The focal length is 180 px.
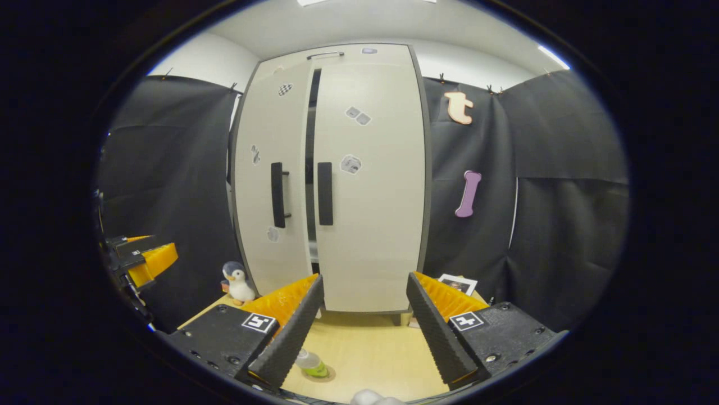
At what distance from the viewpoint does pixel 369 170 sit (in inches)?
15.38

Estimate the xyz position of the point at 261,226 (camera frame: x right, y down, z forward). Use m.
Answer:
(-0.266, 0.060, 0.429)

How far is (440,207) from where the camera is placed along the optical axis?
0.965 metres

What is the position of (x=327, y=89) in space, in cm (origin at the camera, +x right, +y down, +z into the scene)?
(-8.6, -34.1, 36.3)

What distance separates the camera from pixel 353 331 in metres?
0.519

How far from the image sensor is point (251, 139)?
15.63 inches

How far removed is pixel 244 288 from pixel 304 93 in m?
0.854

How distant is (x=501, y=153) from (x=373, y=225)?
1043mm

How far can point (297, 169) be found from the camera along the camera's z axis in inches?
14.79

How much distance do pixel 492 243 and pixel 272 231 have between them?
1.218 metres

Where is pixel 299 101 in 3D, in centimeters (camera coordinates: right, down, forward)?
(-15.1, -29.4, 35.3)

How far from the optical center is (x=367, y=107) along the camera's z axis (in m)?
0.366

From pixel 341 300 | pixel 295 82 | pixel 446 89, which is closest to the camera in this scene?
pixel 295 82

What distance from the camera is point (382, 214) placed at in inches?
16.04

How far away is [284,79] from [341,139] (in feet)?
0.981

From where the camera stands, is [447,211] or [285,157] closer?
[285,157]

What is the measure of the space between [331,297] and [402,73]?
0.741 m

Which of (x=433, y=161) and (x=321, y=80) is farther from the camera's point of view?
(x=433, y=161)

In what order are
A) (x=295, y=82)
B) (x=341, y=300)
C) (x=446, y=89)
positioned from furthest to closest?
(x=446, y=89) > (x=341, y=300) > (x=295, y=82)

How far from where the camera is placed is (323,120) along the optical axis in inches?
14.82

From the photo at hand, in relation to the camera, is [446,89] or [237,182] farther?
[446,89]

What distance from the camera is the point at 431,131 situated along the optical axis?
0.912 m

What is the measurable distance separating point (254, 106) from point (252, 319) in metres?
0.577
